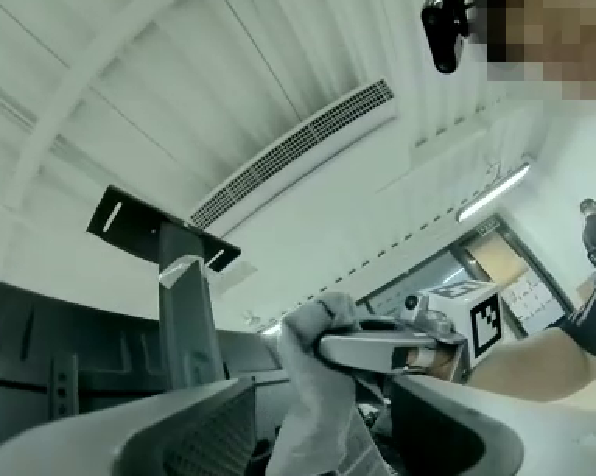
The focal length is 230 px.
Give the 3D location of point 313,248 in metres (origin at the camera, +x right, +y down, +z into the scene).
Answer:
(0.167, 0.108, 2.548)

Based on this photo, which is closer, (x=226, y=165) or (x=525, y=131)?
(x=226, y=165)

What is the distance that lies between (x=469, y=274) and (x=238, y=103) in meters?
3.630

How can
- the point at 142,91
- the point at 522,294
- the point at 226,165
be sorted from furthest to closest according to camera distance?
1. the point at 522,294
2. the point at 226,165
3. the point at 142,91

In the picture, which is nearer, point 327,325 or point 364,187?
point 327,325

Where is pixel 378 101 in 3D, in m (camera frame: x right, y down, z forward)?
(0.420, -0.752, 1.158)

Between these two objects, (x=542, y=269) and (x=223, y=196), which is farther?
(x=542, y=269)

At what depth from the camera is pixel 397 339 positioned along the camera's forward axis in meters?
0.173

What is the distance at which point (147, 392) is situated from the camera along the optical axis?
0.230m

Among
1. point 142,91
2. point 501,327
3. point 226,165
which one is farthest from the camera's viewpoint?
point 226,165

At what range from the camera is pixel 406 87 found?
4.719ft

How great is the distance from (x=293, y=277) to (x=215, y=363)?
266.0cm

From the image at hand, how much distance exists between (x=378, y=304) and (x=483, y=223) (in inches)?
83.93

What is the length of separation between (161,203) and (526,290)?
4.338m

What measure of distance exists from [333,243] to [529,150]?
128.33 inches

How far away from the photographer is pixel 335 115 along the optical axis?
1.200 m

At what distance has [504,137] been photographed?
6.878 feet

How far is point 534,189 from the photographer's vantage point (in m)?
2.469

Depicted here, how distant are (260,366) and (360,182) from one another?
140.9 centimetres

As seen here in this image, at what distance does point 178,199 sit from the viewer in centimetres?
151.9

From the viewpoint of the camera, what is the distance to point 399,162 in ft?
5.075

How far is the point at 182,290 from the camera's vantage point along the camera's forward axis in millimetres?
284

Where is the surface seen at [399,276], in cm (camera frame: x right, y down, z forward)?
(162.7, 59.8, 352.6)
